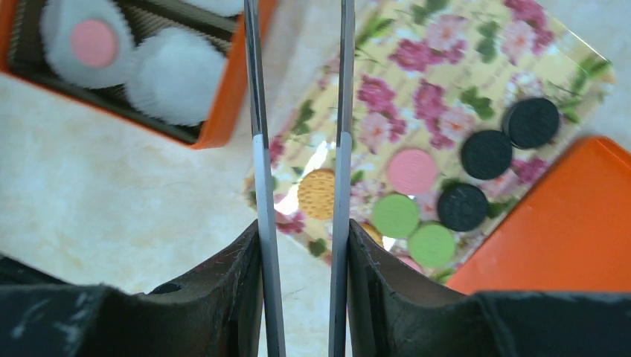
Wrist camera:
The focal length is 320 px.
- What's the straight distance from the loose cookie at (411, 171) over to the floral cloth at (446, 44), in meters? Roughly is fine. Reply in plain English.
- Straight-line distance, the loose cookie at (411, 171) to the floral cloth at (446, 44): 0.12 meters.
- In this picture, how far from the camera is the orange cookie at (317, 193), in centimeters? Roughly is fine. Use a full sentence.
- The camera is separated from the orange cookie at (317, 193) by 31 centimeters.
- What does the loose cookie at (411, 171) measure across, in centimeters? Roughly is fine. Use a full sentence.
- The breadth of the loose cookie at (411, 171) is about 5 centimeters.
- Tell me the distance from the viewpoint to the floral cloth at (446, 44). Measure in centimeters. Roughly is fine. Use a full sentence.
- The floral cloth at (446, 44) has a depth from the camera of 29 centimeters.
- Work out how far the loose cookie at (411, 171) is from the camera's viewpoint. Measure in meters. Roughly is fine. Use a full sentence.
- The loose cookie at (411, 171) is at a depth of 0.30 meters.
